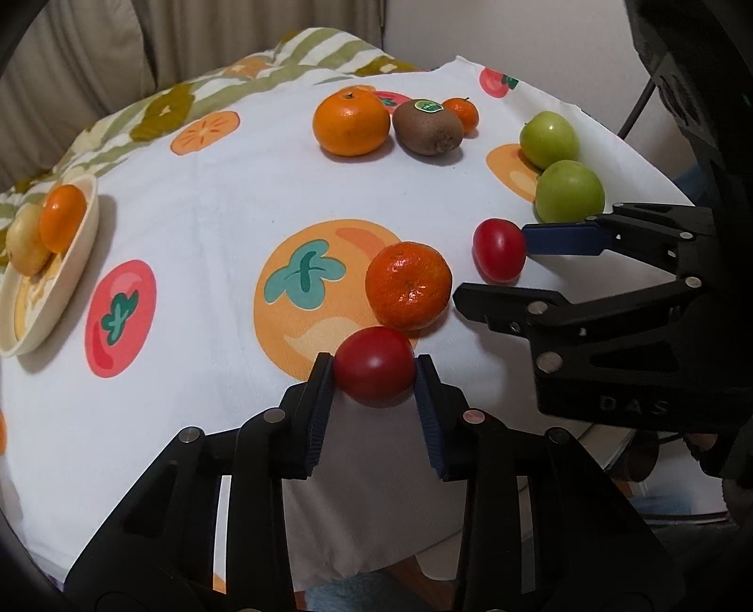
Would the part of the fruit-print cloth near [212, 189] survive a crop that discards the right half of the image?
yes

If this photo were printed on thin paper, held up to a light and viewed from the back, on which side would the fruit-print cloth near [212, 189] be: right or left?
right

